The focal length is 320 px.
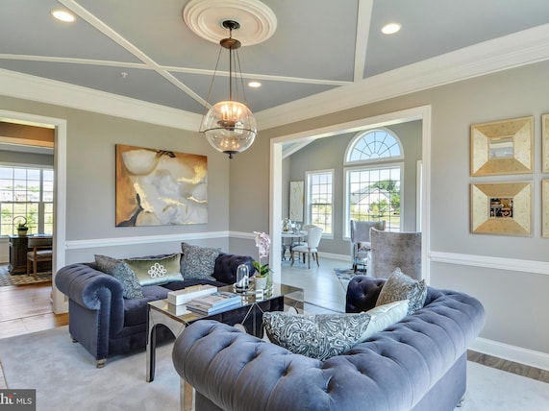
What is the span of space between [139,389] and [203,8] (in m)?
2.86

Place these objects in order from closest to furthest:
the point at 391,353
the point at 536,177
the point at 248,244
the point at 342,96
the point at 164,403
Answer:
the point at 391,353
the point at 164,403
the point at 536,177
the point at 342,96
the point at 248,244

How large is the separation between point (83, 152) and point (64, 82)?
0.87 m

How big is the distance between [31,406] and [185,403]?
3.78 feet

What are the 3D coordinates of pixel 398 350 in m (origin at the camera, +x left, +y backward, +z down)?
(-0.49, -1.27, 0.58)

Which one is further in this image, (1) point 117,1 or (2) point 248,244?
(2) point 248,244

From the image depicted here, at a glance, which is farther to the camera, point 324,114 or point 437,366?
point 324,114

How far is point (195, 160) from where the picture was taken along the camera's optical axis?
533 cm

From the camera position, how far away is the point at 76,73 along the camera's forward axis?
3.68 metres

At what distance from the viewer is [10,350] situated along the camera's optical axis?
119 inches

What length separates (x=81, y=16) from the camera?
8.34 feet

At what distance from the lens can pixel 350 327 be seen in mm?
1431

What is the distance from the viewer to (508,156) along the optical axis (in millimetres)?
2901

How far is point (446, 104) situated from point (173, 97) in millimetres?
3421

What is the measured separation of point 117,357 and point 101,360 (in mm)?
205

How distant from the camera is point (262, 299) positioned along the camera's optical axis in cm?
281

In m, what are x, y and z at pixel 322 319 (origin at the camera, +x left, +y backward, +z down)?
(-0.22, -1.47, 0.52)

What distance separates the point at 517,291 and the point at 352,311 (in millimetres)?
1561

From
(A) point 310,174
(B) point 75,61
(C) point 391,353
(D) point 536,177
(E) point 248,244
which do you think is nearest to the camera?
(C) point 391,353

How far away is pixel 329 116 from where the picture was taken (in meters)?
4.36

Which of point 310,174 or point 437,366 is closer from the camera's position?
point 437,366

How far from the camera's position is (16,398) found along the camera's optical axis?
2.28 m

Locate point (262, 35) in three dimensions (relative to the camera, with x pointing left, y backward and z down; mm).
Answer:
(104, -2702, -1435)
